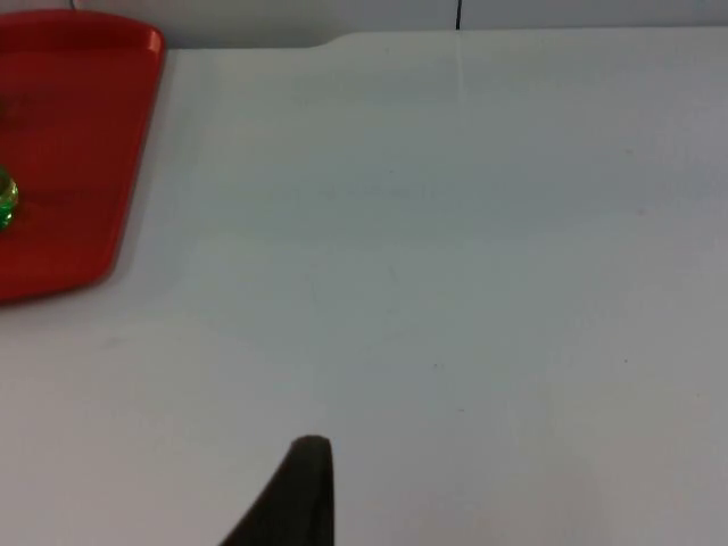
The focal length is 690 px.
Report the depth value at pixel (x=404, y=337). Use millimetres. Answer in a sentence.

I'd estimate 467 mm.

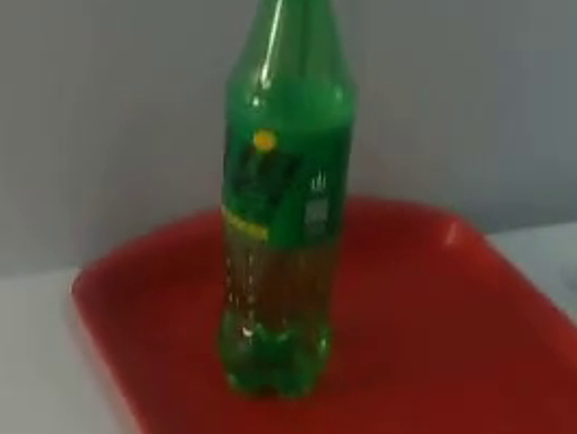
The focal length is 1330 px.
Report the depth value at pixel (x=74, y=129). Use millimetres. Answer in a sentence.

I'd estimate 717 mm.

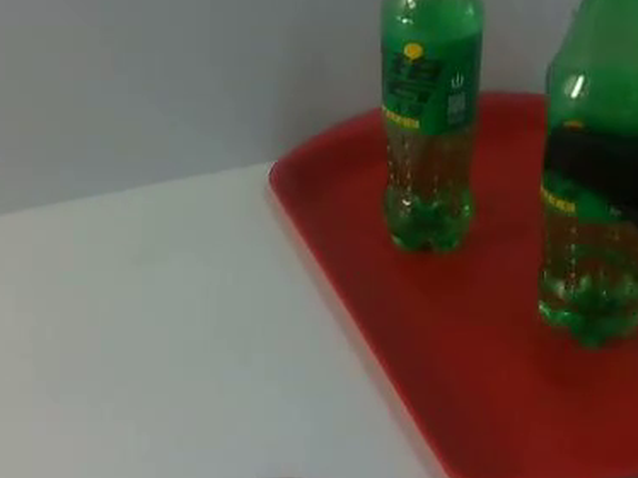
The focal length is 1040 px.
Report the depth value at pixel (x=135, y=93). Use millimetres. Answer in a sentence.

I'd estimate 712 mm.

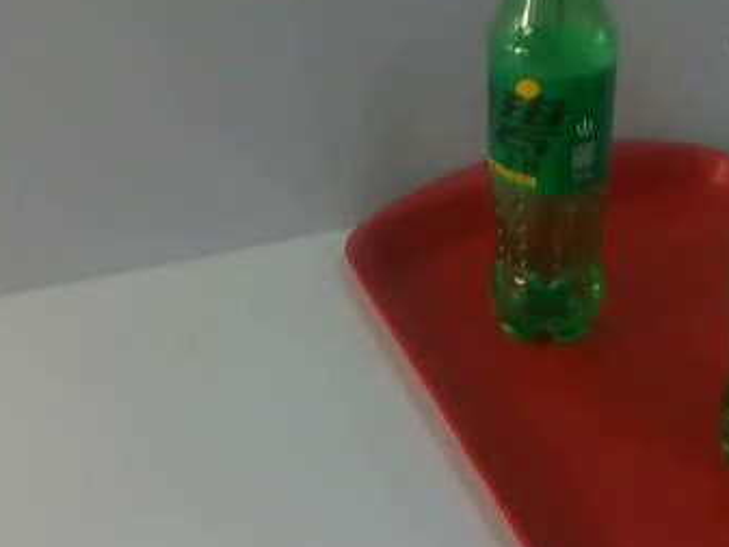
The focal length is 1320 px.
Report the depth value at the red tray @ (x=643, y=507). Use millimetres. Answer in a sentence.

I'd estimate 576 mm.

